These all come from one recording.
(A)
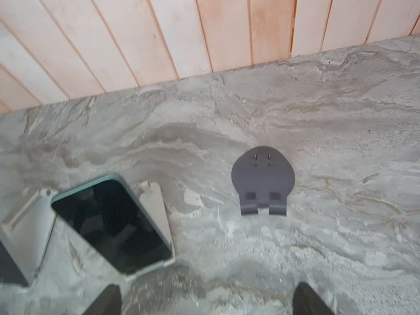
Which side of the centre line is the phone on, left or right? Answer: left
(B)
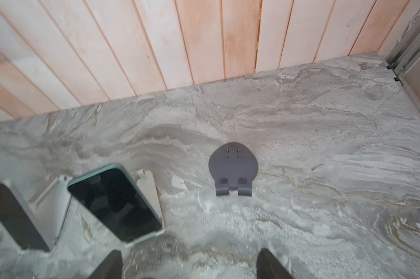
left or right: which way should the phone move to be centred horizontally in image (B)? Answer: right
